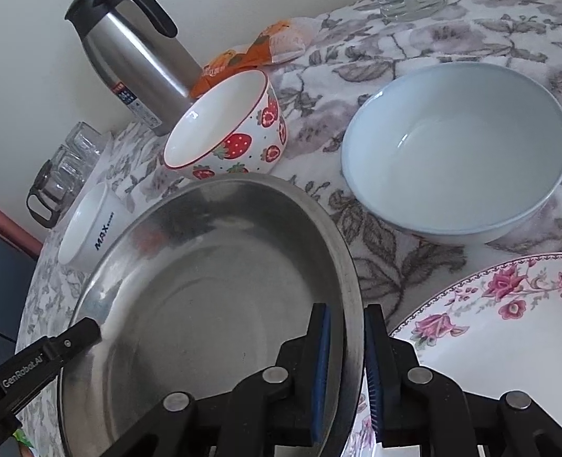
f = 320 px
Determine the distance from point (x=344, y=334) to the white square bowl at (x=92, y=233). around 304 mm
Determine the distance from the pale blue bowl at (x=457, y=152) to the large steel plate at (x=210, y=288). around 166 mm
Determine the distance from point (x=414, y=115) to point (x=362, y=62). around 147 mm
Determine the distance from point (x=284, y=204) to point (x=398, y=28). around 271 mm
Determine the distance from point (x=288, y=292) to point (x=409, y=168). around 95 mm
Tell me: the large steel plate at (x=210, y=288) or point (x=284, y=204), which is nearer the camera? point (x=284, y=204)
